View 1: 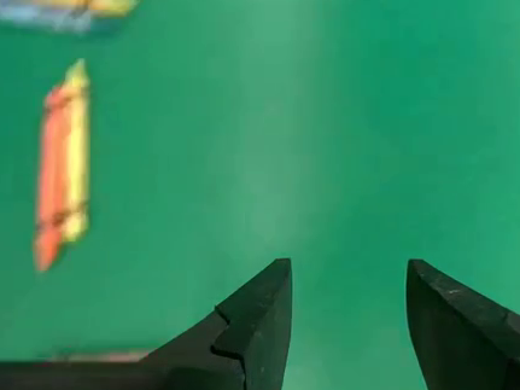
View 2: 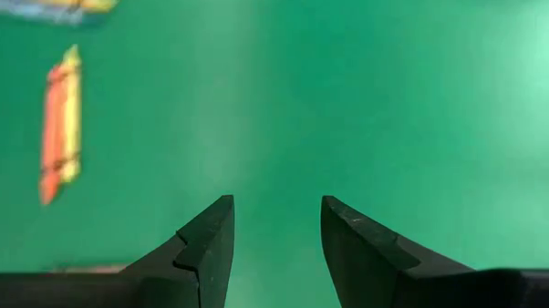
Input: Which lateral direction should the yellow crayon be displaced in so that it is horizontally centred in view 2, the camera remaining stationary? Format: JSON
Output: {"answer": "right"}
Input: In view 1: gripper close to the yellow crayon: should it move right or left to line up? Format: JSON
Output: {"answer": "left"}
